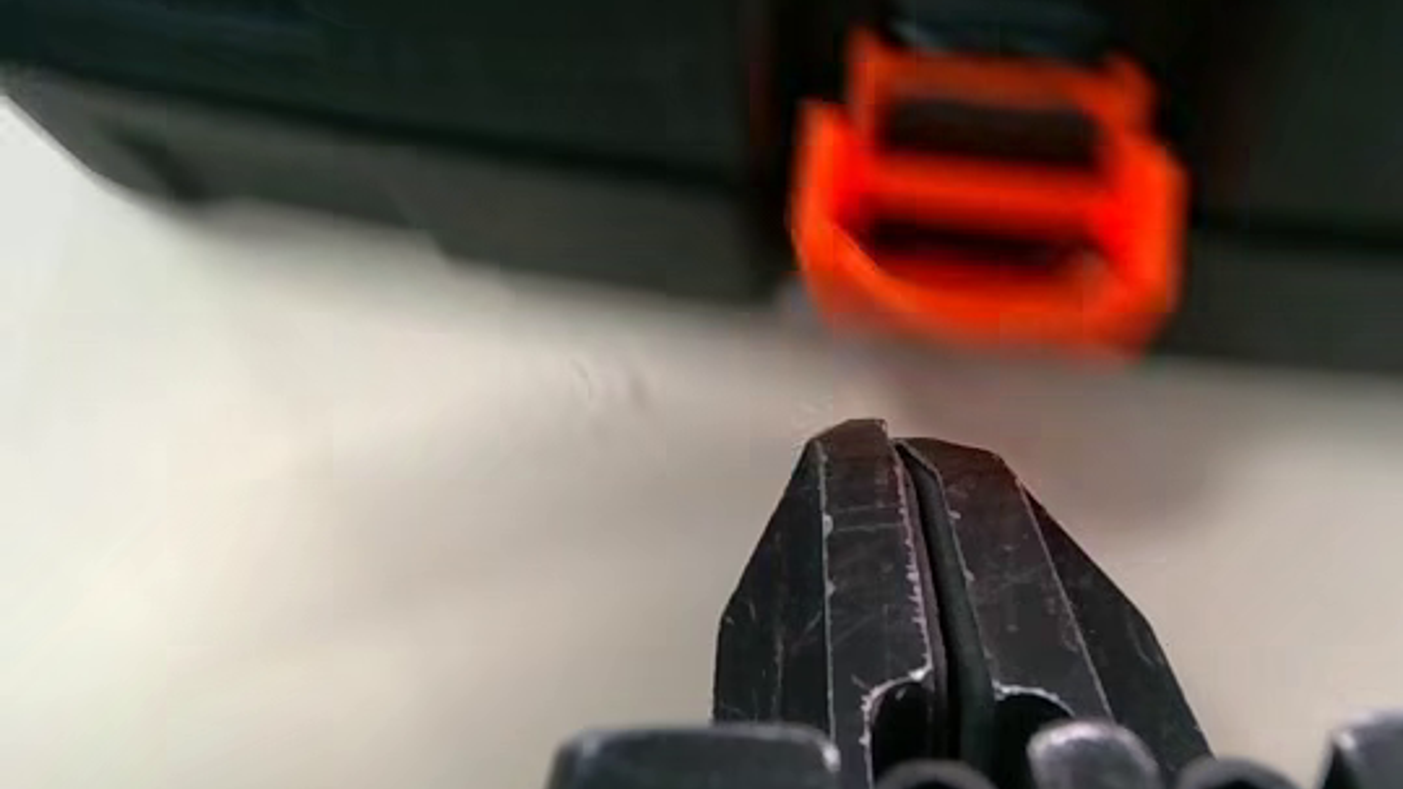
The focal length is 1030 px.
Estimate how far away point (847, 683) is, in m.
0.061
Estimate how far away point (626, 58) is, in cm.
8.3
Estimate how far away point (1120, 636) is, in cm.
6.7
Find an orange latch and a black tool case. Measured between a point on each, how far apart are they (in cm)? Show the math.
Orange latch: at (985, 196), depth ~ 8.7 cm
Black tool case: at (534, 40), depth ~ 8.4 cm
Offset across the image ~ 3.9 cm
Depth offset = 8.7 - 8.4 = 0.3 cm
Total distance = sqrt(offset across the image**2 + depth offset**2) = sqrt(3.9**2 + 0.3**2) = 3.9 cm
